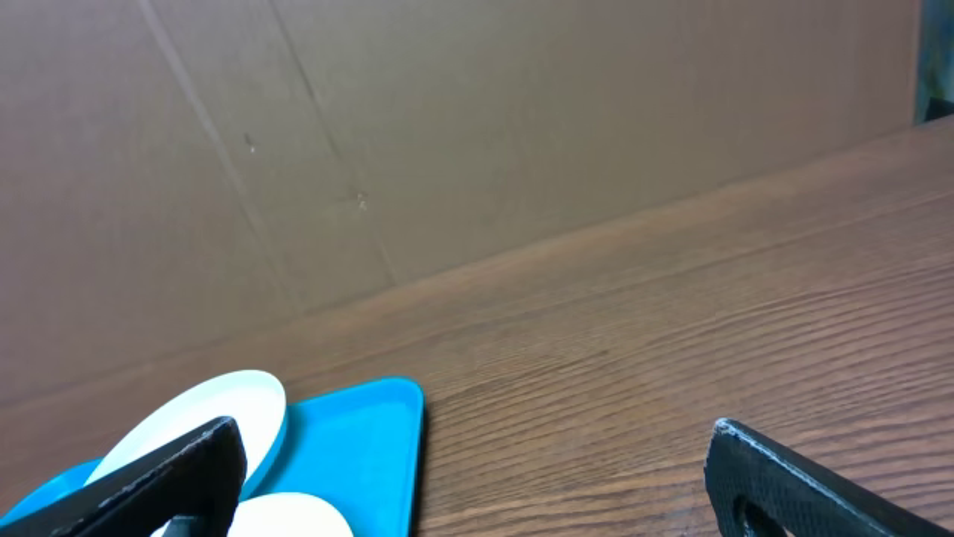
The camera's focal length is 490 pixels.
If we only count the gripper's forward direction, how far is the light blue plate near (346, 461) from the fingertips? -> 20.6 centimeters.
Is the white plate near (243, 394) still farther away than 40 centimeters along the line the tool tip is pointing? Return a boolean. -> False
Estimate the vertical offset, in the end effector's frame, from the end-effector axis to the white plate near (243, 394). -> 23.4 centimeters down.
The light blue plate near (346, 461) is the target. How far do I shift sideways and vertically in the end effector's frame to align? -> 10.0 centimeters left; 22.3 centimeters down.
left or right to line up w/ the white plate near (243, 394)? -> Left.
